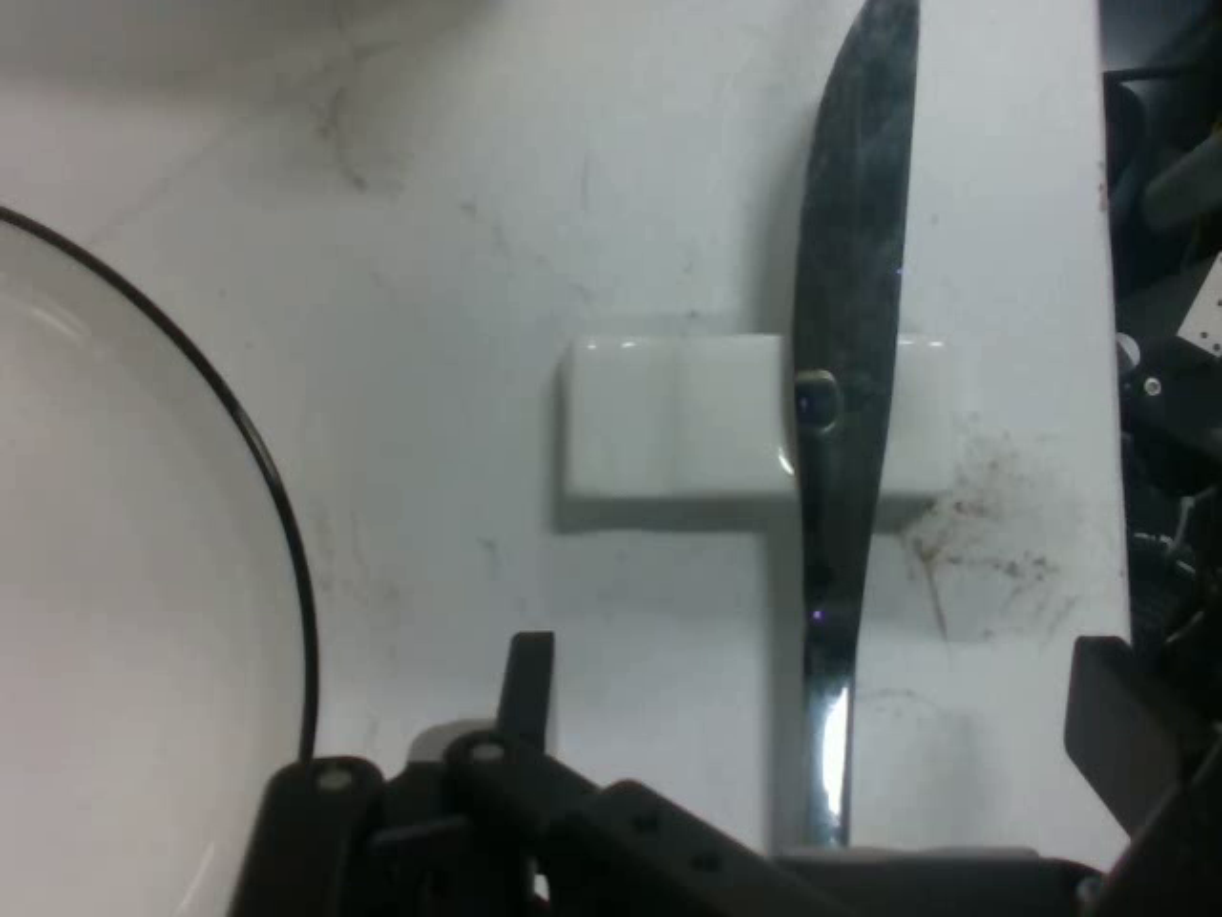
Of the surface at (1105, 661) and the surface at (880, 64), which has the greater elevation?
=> The surface at (1105, 661).
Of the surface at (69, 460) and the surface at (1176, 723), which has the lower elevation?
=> The surface at (69, 460).
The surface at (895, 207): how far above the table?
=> 1.0 in.
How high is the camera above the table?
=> 8.7 in.
